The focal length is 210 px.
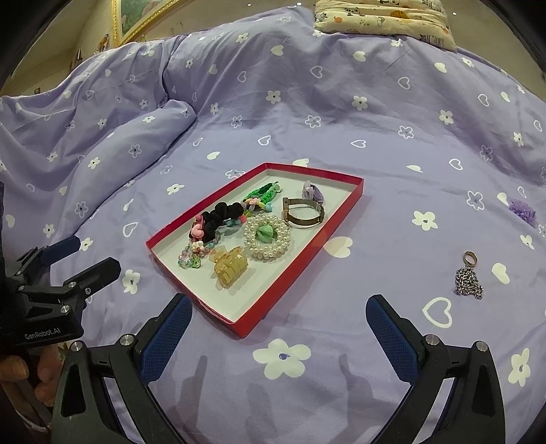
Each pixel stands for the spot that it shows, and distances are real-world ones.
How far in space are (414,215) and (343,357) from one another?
0.230 metres

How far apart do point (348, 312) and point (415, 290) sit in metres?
0.079

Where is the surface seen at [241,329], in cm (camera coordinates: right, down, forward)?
(-3.0, 7.9, 16.1)

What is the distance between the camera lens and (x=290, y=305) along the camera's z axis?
191 millimetres

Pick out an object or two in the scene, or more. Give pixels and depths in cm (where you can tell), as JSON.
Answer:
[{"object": "red tray", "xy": [309, 256], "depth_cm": 22.1}, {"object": "chain", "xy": [469, 281]}]

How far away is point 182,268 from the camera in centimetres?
25.4

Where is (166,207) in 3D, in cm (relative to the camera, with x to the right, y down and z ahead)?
(-22.4, -5.5, 37.9)

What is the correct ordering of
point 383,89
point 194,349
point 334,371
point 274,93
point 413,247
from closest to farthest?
point 334,371 → point 194,349 → point 413,247 → point 383,89 → point 274,93

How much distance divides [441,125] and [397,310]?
50.9cm

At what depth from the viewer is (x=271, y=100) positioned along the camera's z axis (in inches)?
20.13

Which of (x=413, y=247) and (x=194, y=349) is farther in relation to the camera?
(x=413, y=247)

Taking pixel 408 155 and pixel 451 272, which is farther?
pixel 408 155

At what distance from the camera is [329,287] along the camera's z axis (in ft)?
0.656

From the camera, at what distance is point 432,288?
0.173 metres

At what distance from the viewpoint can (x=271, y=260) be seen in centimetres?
24.2

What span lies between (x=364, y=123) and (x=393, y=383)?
21.08 inches

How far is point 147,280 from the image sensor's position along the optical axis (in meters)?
0.244

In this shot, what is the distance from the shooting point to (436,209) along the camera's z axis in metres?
0.258
